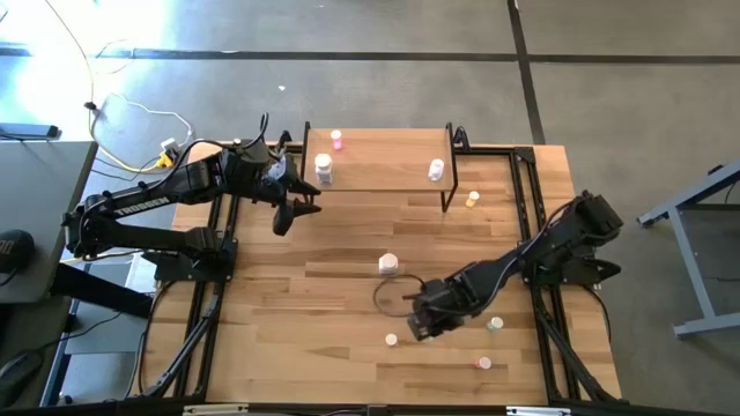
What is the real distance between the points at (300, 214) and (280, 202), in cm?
5.3
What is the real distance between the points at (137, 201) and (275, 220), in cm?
25.1
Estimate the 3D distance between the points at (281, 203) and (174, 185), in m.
0.203
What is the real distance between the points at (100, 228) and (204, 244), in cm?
24.4
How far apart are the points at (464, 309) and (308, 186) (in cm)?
42.3
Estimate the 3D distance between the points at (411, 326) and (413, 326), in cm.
1.0
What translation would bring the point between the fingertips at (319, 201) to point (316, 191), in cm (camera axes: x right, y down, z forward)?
-0.8, -2.4, 0.2
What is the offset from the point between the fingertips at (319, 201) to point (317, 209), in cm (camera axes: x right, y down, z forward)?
-0.2, 1.8, -2.3
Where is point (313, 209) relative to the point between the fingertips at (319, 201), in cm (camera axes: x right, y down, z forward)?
-0.9, 1.8, -2.8
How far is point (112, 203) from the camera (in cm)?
66.7
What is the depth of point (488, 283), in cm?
69.2
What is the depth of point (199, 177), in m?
0.688
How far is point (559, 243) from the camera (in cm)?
64.7
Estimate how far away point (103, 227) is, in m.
0.680
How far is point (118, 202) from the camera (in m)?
0.669
